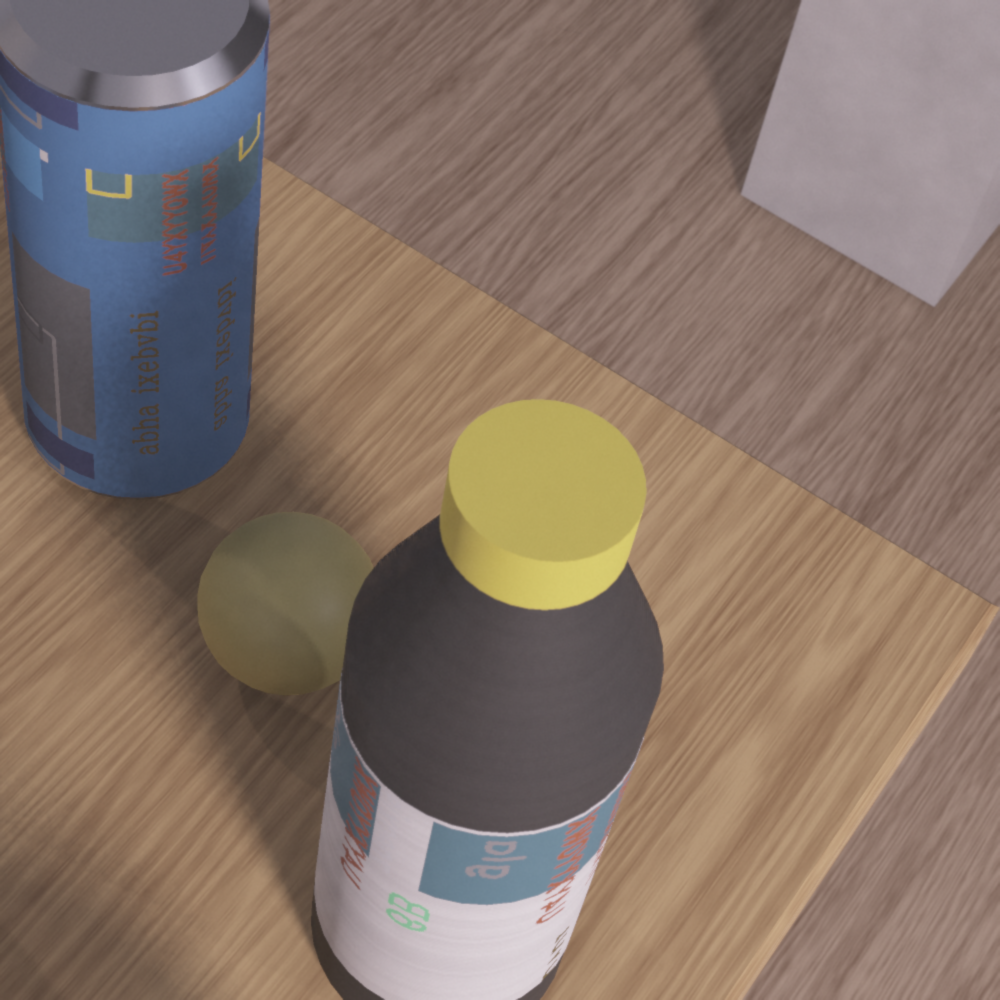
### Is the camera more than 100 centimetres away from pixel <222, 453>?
no

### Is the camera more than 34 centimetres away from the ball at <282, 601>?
yes

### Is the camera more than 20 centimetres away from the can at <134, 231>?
yes

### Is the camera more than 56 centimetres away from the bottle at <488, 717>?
no

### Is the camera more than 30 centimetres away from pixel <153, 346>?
yes

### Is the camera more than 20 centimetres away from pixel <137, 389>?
yes

